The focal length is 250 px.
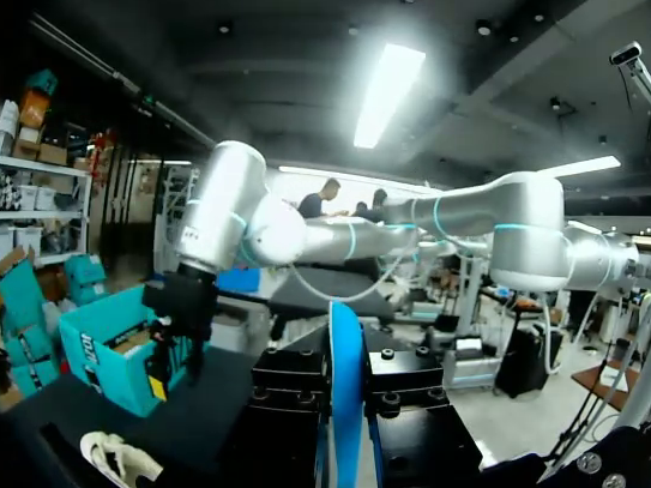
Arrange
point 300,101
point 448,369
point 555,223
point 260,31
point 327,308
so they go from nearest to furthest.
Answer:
point 555,223 < point 327,308 < point 448,369 < point 260,31 < point 300,101

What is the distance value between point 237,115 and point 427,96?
4007 millimetres

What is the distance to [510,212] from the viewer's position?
11.74 inches

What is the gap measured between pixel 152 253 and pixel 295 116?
390.9 centimetres

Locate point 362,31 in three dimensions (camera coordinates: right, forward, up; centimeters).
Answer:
(33.4, 195.7, 223.6)

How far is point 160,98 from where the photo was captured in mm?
2831

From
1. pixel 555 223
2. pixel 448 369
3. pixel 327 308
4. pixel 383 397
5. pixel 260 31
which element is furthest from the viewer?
pixel 260 31

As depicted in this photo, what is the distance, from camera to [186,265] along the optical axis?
30.3 centimetres

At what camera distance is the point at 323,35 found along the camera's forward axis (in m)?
2.13

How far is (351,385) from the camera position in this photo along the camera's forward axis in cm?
8.9

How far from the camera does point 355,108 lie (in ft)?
13.23

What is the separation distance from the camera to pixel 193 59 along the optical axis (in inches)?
94.92

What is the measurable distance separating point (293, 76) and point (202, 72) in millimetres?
1474

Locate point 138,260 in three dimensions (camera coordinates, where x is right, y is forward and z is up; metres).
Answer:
(-3.464, 3.733, -0.329)

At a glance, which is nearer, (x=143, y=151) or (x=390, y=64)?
(x=390, y=64)

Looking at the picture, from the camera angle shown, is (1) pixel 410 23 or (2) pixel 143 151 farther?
(2) pixel 143 151

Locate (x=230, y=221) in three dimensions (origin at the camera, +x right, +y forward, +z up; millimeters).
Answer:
(-127, 322, 30)

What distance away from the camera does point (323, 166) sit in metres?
6.03

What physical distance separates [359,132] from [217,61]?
2.19 m

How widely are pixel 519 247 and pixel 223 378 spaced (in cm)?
72.3

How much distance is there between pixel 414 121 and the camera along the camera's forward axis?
388.1cm

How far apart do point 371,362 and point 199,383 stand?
64.5cm

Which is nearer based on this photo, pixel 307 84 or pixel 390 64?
pixel 390 64
